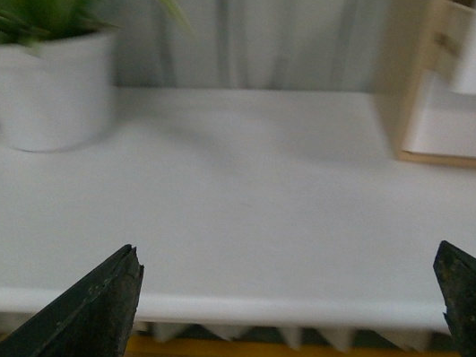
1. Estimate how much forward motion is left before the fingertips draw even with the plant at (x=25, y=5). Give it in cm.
33.5 cm.
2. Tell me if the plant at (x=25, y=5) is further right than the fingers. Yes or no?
No.
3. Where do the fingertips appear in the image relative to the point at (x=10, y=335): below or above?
Above.
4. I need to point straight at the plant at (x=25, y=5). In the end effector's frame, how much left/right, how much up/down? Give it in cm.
Left: 24.0 cm; up: 4.7 cm.
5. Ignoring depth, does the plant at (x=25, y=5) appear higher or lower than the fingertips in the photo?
Higher.
